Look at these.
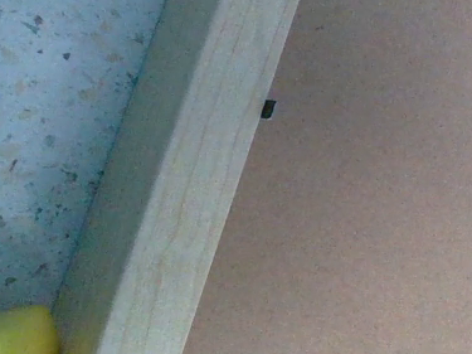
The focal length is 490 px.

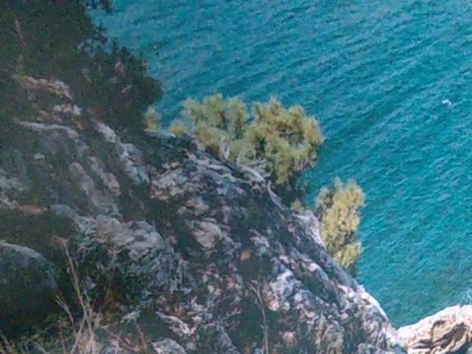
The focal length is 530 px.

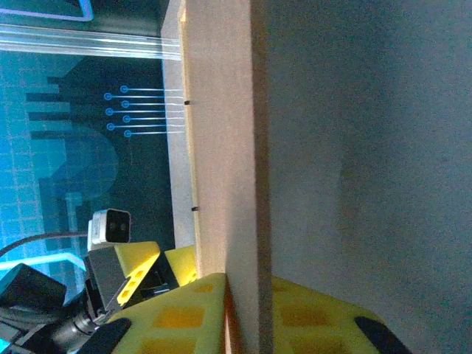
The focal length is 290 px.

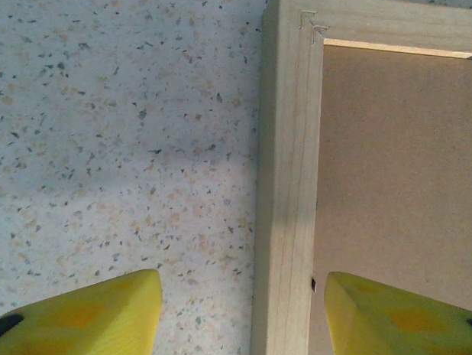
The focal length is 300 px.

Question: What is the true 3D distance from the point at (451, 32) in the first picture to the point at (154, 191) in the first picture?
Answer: 5.6 inches.

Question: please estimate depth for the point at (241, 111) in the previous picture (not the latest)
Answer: 2.4 inches.

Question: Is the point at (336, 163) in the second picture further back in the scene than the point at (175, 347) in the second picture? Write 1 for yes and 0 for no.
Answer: 1

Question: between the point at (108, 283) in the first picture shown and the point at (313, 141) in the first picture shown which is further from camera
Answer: The point at (313, 141) in the first picture shown.

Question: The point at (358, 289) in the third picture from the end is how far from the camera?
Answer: 5.5 inches.

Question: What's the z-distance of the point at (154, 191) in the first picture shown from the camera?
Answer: 3.7 inches.

